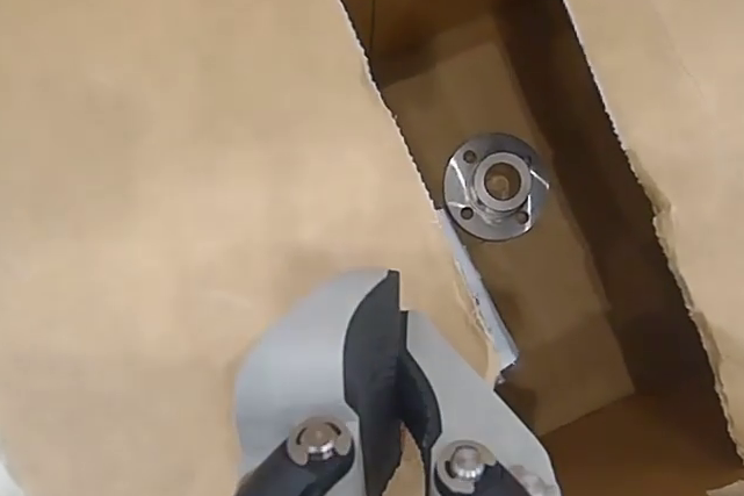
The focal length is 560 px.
The z-distance from the camera to the flange is 29.4 cm.
The width of the flange is 5.8 cm.
